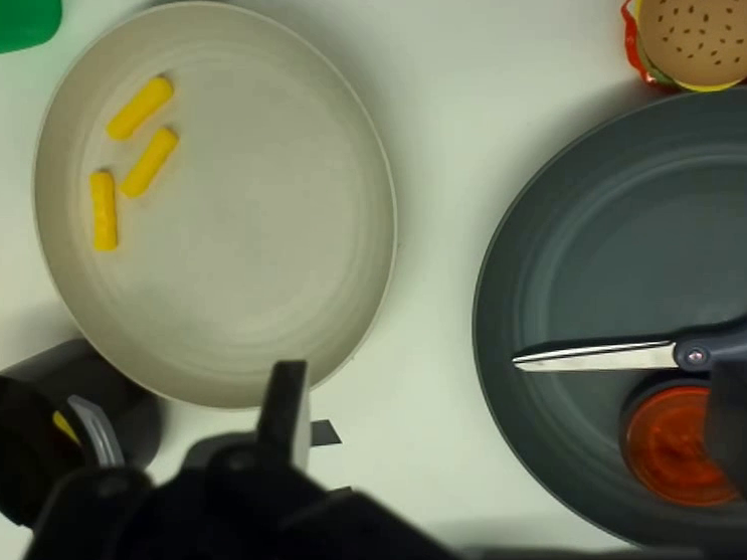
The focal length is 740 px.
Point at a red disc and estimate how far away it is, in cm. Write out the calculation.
Location: (675, 450)
Edge pixels: (658, 391), (689, 506)
Apparent size = √((689 − 658)² + (506 − 391)²) = 119 px
True size ≈ 6.7 cm
Distance from the camera = focal length × true size / apparent size = 740 × 6.7 / 119 = 41.7 cm
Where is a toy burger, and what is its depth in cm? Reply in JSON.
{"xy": [719, 14], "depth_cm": 31.7}
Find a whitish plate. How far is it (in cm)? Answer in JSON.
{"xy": [256, 230], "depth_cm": 47.2}
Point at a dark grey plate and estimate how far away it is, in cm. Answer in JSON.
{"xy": [618, 209], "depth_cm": 39.5}
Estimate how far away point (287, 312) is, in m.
0.48
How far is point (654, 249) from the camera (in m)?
0.40
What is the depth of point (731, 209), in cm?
38.0
